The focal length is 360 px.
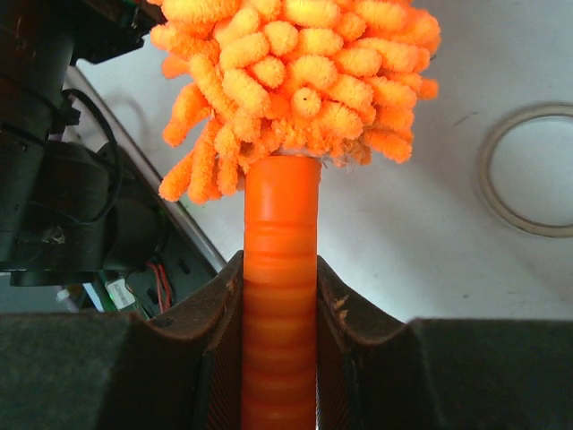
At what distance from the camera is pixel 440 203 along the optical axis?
0.262 meters

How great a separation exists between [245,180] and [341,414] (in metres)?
0.074

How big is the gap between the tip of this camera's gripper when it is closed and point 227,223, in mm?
170

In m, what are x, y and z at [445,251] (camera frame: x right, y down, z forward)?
(0.116, 0.024, 0.257)

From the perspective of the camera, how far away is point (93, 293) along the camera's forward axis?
0.344 meters

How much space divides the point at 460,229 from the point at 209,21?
225 mm

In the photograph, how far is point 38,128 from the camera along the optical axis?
0.461ft

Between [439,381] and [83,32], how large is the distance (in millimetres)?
192

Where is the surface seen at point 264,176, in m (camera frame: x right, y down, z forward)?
(-0.007, -0.013, 0.111)

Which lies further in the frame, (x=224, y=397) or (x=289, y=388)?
(x=289, y=388)

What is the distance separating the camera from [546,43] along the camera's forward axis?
25.6 centimetres

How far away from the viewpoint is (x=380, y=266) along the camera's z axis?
0.882ft

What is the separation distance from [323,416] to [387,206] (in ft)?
0.673

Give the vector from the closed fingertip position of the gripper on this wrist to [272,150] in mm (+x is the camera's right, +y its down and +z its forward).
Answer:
(-2, -38, -41)

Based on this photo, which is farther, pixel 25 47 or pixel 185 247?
pixel 185 247

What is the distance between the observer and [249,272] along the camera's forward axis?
4.44 inches

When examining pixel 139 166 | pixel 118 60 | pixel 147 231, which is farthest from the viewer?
pixel 118 60

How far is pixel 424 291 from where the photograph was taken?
0.845 feet

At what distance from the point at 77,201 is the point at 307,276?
164 millimetres

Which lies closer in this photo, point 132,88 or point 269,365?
point 269,365

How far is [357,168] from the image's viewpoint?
0.932ft

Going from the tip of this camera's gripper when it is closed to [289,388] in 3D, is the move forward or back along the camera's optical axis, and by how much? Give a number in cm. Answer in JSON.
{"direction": "back", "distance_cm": 4.3}

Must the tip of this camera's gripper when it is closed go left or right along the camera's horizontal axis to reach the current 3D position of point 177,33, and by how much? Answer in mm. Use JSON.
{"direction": "left", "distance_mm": 30}

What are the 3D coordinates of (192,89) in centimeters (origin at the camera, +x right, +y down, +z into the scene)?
(-2.9, -4.0, 11.0)

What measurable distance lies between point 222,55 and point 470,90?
23.5 cm

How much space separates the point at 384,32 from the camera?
106mm

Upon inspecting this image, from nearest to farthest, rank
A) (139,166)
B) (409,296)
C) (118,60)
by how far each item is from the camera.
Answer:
(409,296)
(139,166)
(118,60)
